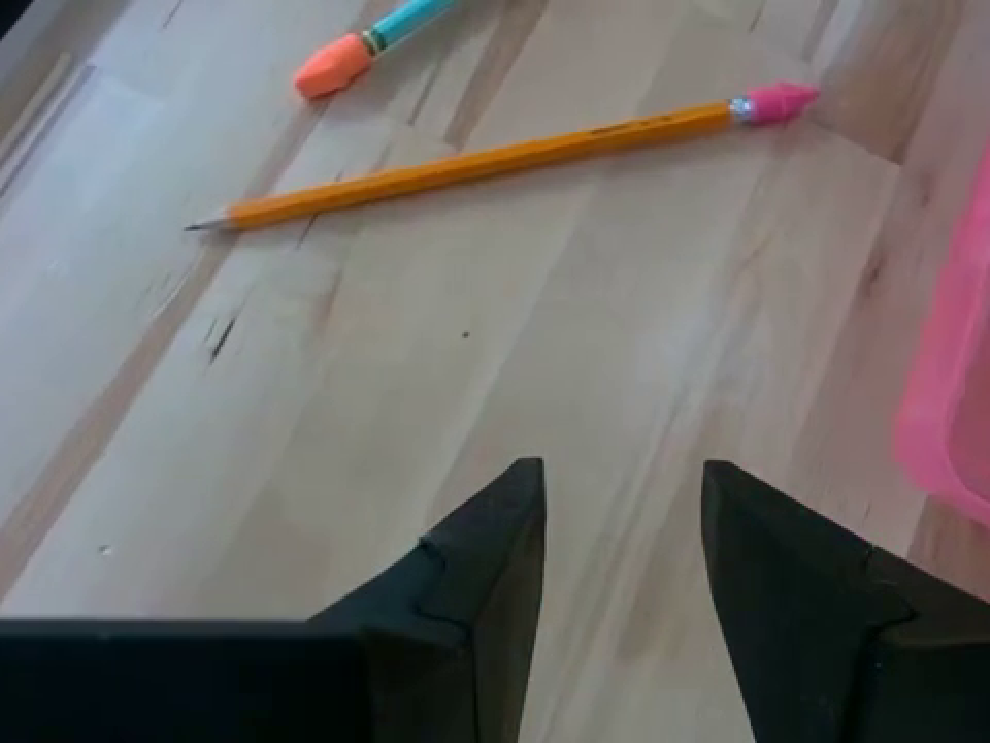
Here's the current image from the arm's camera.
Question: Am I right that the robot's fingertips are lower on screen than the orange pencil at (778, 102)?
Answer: Yes.

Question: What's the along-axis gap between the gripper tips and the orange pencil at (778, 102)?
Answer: The forward distance from the fingertips along the approach axis to the orange pencil at (778, 102) is 14 cm.

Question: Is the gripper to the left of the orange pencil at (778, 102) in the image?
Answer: Yes

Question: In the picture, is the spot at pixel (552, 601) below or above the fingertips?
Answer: In the picture, the spot at pixel (552, 601) is below the fingertips.

